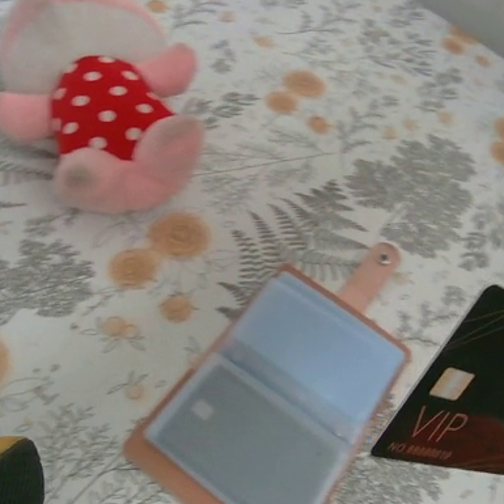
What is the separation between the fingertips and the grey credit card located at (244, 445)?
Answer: Measured at the fingertips, my distance to the grey credit card located at (244, 445) is 192 mm.
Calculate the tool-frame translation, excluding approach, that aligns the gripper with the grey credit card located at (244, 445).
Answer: Aligning the claw with the grey credit card located at (244, 445) in the end effector's frame takes 21 mm to the left and 131 mm down.
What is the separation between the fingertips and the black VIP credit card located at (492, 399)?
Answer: Measured at the fingertips, my distance to the black VIP credit card located at (492, 399) is 72 mm.
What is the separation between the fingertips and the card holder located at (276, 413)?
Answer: Measured at the fingertips, my distance to the card holder located at (276, 413) is 200 mm.
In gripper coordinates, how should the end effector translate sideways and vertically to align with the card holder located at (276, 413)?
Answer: To center the card holder located at (276, 413) on the tool axis, the gripper moves 4 mm to the left and 125 mm down.
